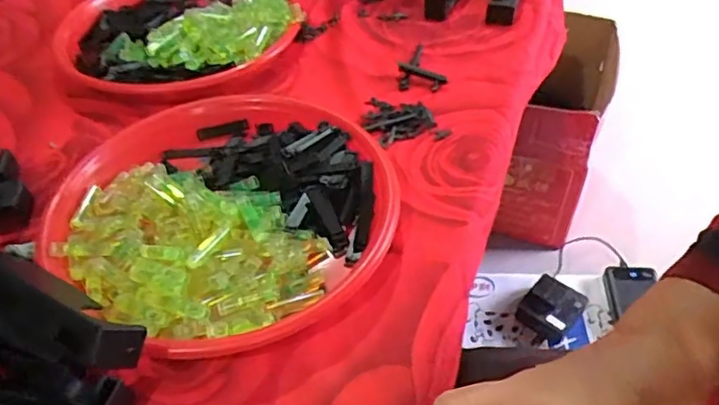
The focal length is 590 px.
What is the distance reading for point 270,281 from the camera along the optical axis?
15.65 inches

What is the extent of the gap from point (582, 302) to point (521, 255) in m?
0.263

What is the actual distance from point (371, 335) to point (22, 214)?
0.289 meters

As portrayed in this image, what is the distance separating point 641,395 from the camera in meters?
0.252

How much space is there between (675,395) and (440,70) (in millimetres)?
397

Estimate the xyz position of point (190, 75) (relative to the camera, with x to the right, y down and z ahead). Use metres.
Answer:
(-0.156, -0.117, 0.551)

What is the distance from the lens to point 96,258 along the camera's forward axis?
1.363ft

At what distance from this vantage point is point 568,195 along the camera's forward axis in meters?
0.999

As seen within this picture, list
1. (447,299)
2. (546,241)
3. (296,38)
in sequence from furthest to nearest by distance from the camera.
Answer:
(546,241) > (296,38) > (447,299)

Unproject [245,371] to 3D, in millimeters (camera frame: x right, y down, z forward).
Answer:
(-71, 105, 370)

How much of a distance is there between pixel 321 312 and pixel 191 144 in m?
0.233

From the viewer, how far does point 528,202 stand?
1062mm

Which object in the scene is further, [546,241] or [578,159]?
[546,241]

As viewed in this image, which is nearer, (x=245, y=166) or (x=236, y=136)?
(x=245, y=166)

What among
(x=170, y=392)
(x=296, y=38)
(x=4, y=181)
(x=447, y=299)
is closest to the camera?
(x=170, y=392)

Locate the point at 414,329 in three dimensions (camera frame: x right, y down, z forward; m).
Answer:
(0.036, 0.083, 0.390)

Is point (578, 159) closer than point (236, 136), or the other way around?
point (236, 136)

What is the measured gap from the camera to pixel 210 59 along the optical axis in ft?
1.877

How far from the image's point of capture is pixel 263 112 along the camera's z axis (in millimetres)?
523

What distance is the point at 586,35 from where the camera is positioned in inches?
43.76

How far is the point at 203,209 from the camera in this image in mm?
431

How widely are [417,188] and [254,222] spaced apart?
13.0 centimetres

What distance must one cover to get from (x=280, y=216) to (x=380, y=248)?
0.269 feet
